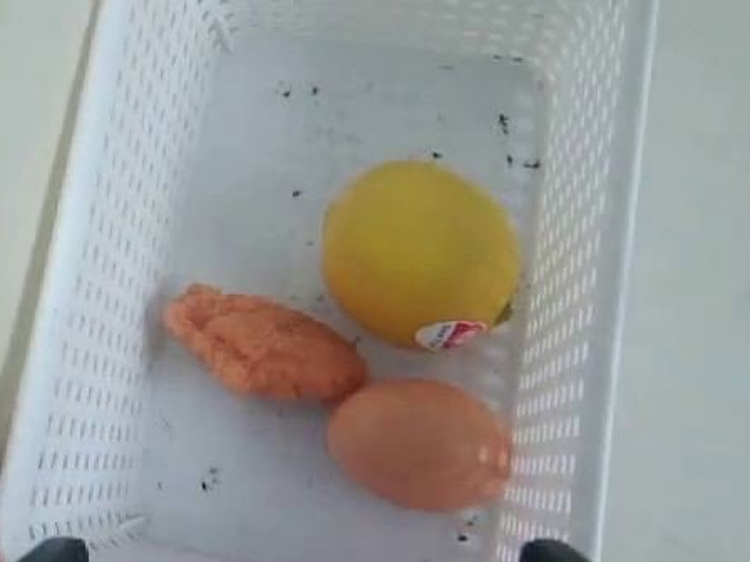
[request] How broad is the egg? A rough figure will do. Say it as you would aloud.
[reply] forty millimetres
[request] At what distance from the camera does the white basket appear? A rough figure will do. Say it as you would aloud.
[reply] two hundred twenty-eight millimetres
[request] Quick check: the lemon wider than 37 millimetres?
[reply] yes
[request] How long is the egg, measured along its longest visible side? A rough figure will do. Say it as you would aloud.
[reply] fifty-seven millimetres
